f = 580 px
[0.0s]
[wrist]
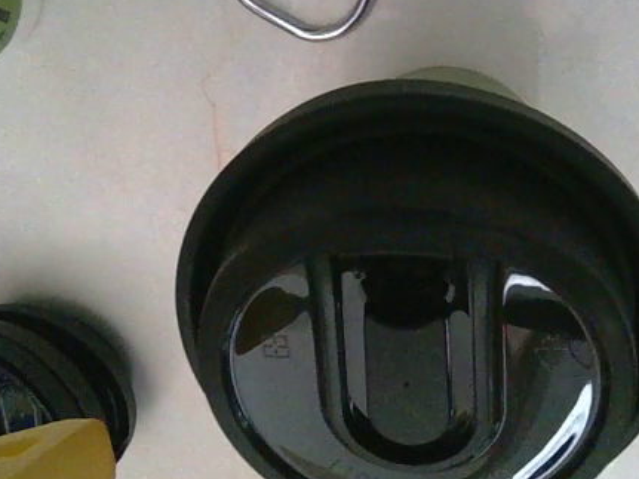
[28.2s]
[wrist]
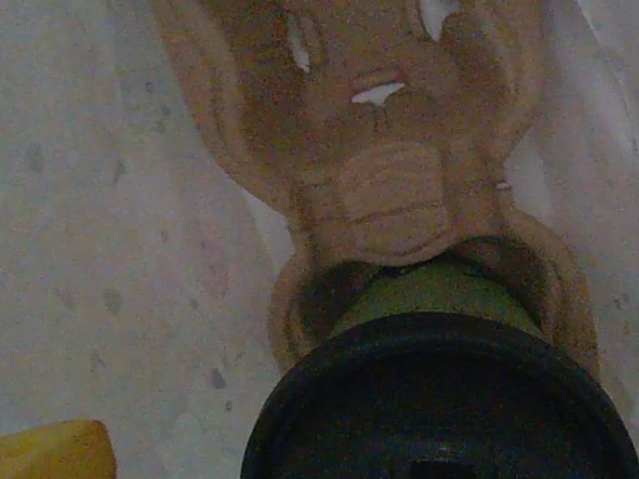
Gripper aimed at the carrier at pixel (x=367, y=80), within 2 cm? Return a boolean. false
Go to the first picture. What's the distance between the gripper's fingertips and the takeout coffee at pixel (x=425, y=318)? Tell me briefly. Close to 2.4 cm.
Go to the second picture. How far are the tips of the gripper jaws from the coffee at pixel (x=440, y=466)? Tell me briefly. approx 1.9 cm
